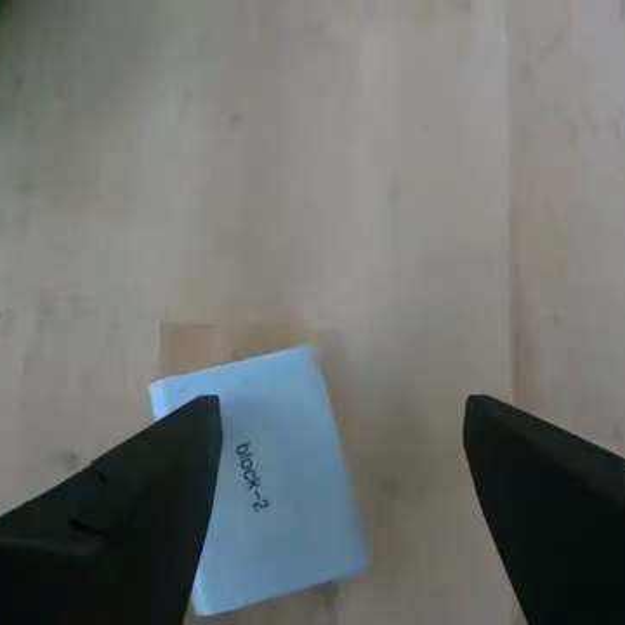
- the small white rectangular block located at 263,504 gripper-relative location (millimetres): 16 left; 14 down; 9 back
